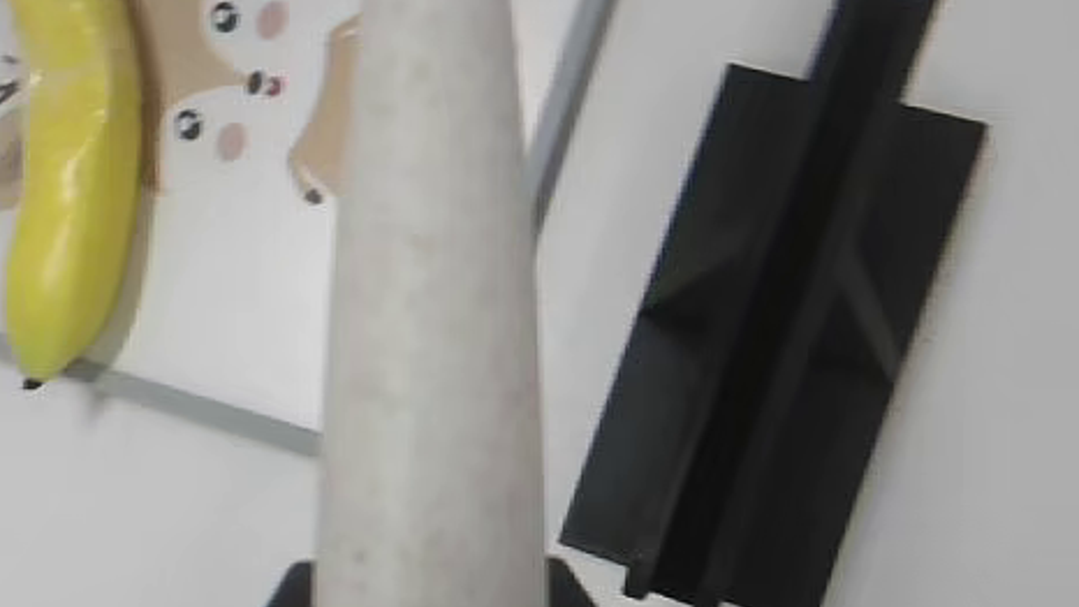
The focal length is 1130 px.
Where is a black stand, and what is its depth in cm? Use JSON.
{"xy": [820, 200], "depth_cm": 22.4}
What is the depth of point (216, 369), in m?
0.379
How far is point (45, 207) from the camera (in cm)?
36.1
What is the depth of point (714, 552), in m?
0.229
